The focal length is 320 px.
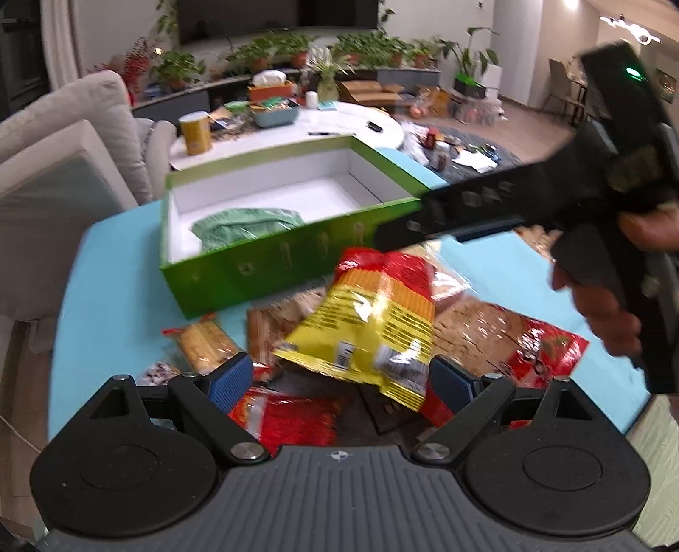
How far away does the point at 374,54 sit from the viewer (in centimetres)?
203.8

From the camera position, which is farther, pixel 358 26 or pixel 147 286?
pixel 358 26

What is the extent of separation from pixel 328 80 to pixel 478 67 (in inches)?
84.35

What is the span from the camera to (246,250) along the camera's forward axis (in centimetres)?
25.4

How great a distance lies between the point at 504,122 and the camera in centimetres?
261.9

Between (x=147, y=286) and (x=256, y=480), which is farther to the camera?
(x=147, y=286)

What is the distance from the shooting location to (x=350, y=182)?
0.454 m

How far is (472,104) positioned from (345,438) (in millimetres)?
2791

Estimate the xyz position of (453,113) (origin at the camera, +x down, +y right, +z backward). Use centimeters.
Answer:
(-150.2, 99.4, -237.3)

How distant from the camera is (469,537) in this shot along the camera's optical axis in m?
0.035

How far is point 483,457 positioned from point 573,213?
0.098 meters

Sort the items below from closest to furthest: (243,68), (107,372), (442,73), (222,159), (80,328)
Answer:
1. (107,372)
2. (80,328)
3. (222,159)
4. (243,68)
5. (442,73)

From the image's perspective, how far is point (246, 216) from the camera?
302 mm

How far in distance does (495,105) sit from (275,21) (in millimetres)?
1970

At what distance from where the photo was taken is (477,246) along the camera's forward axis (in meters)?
0.356

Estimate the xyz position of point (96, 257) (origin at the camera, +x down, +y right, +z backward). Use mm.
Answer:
(-37, -328, -338)

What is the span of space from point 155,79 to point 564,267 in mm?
2490

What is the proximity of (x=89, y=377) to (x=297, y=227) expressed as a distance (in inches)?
9.62

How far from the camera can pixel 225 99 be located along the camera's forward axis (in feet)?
6.206

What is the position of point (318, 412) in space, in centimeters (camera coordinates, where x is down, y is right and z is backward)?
(8.3, -1.3, -19.5)

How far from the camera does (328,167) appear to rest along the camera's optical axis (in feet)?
1.482

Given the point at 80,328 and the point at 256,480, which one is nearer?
the point at 256,480

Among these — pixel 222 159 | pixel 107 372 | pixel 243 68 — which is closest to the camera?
pixel 107 372
